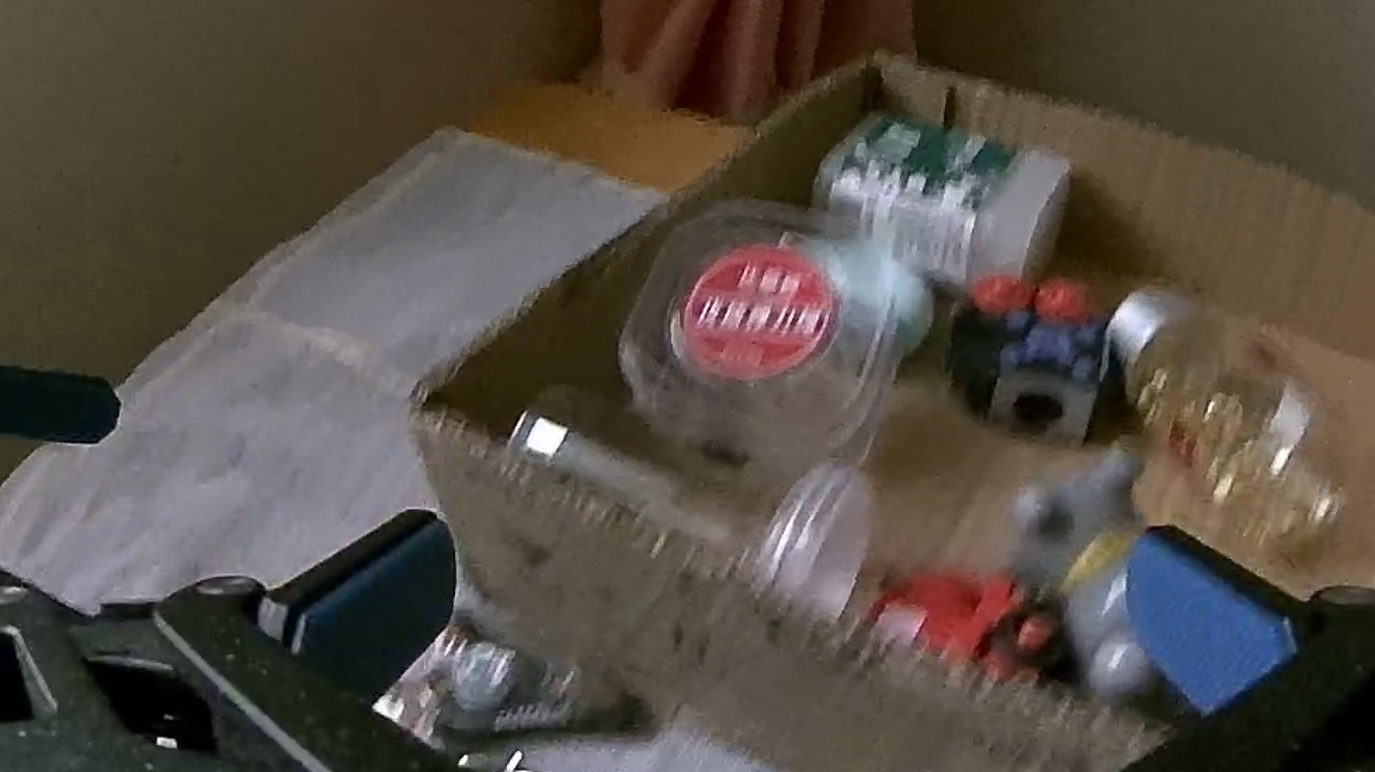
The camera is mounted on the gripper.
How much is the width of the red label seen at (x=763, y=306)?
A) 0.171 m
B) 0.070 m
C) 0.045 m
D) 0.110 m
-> C) 0.045 m
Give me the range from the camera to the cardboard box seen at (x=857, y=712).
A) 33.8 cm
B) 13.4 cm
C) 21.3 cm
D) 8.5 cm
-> C) 21.3 cm
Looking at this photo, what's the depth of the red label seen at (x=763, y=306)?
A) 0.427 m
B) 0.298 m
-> B) 0.298 m
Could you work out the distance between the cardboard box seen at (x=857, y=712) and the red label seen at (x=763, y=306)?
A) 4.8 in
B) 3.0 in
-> A) 4.8 in
